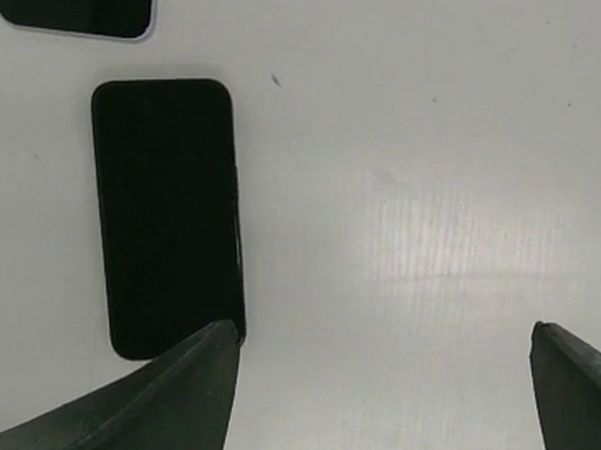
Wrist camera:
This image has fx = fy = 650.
How far are the surface at (431, 275) and the surface at (305, 212) from each other? In mm, please. Format: JSON
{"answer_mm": 78}
the depth at the surface at (550, 376)? In mm, please. Format: JSON
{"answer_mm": 125}
Find the depth of the surface at (520, 368). In mm, please. Format: JSON
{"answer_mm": 359}
For this image, determine the depth of the surface at (383, 128). In mm, please. Format: JSON
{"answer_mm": 357}
At what distance from the camera does the surface at (431, 275) appear? In mm, please. Format: JSON
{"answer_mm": 358}
